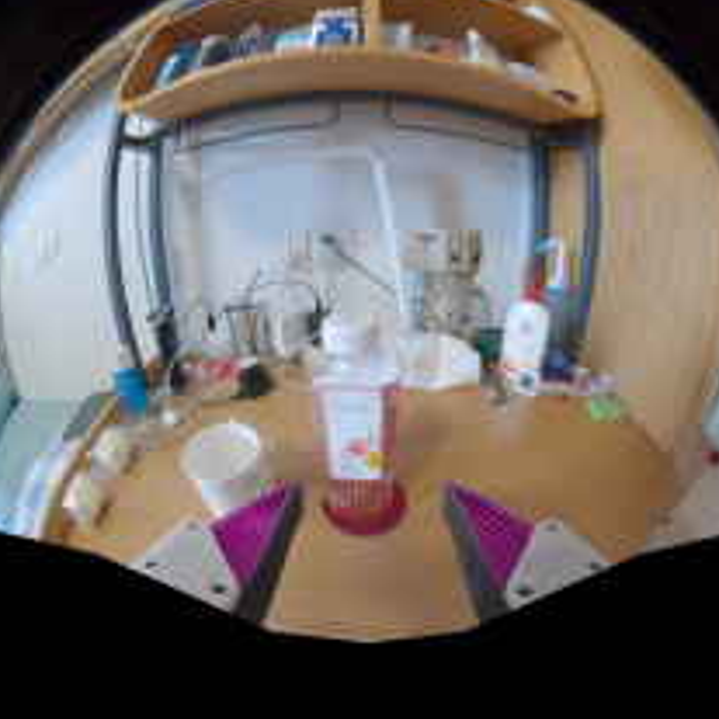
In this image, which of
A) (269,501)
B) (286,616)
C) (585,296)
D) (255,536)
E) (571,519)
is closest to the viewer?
(255,536)

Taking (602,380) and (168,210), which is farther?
(168,210)

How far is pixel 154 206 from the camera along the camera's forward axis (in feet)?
1.471

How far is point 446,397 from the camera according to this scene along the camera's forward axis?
17.67 inches

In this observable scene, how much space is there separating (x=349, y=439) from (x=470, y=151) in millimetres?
633

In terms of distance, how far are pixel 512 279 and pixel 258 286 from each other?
0.569m

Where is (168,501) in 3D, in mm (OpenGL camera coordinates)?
(-222, -162, -268)

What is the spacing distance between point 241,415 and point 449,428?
29.8cm

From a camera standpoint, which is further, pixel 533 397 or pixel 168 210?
pixel 168 210

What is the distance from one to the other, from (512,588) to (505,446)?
1.059 ft

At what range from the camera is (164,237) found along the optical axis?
518 mm

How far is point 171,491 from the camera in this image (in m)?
0.284

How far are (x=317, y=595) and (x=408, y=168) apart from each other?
2.225 feet

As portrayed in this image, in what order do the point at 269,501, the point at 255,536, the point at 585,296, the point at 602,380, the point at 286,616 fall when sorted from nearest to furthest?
the point at 255,536 < the point at 269,501 < the point at 286,616 < the point at 602,380 < the point at 585,296

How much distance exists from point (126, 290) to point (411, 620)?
2.598 ft

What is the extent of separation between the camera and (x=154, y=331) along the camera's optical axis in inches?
16.48

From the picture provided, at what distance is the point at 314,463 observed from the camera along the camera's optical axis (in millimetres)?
337

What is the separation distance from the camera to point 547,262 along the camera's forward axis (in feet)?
1.864

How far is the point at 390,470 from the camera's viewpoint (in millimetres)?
242

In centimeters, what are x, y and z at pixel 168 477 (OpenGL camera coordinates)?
(-24.1, -14.5, -30.2)

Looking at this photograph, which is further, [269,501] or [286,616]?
[286,616]

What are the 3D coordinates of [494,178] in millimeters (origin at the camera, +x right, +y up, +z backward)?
(295, 403, -534)

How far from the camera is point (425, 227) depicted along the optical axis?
1.890ft
